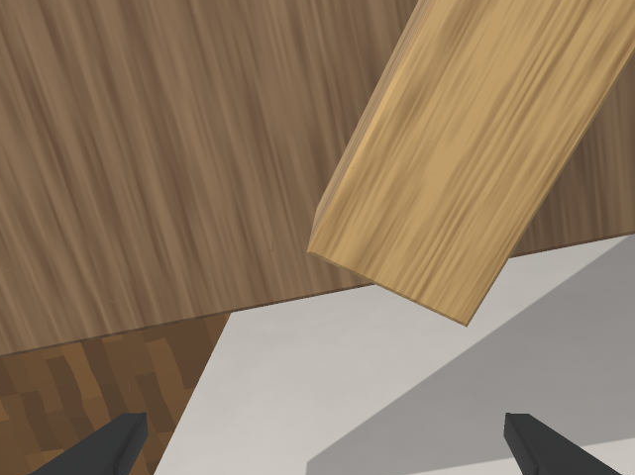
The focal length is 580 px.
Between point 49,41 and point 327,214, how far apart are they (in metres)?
0.127

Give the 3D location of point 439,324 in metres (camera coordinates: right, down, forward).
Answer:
(0.116, 0.082, 0.552)

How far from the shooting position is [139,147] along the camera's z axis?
0.221 metres

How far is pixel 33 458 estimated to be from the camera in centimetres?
125.4

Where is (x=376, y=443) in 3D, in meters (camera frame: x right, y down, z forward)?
(0.041, 0.142, 0.398)

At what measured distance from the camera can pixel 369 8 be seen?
203mm

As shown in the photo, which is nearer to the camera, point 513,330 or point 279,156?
point 279,156

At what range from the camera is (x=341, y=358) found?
53.0 centimetres

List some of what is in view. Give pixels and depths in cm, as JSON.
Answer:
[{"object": "block", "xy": [476, 130], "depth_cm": 15.4}]

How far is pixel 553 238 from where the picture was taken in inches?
8.75

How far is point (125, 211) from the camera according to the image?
228 mm

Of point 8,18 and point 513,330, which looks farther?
point 513,330

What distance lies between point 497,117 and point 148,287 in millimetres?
152

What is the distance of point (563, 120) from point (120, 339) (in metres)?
1.136

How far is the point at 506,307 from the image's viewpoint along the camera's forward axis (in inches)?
21.78

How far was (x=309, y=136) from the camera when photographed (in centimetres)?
21.6

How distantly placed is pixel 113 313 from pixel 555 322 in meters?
0.395
